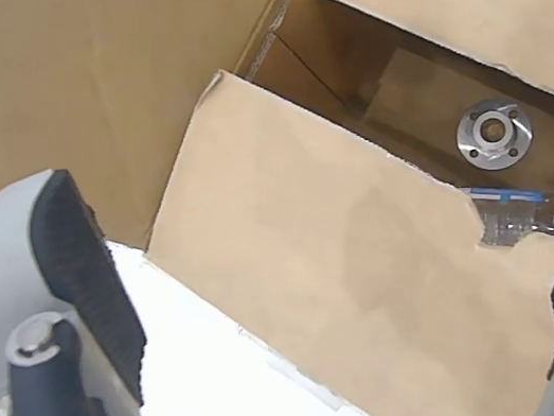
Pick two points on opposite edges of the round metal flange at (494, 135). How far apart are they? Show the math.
True size: about 5.6 cm
Opposite edges: (457, 135), (532, 135)
Size in pixels = 532 - 457 = 75 px
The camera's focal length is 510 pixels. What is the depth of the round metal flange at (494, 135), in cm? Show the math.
Distance = focal length * true size / size in pixels = 510 * 5.6 / 75 = 38.1 cm
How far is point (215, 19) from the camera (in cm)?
27.6
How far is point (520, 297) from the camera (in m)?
0.219
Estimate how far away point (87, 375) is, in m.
0.078
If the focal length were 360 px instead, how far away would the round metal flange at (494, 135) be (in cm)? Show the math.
Distance = focal length * true size / size in pixels = 360 * 5.6 / 75 = 26.9 cm
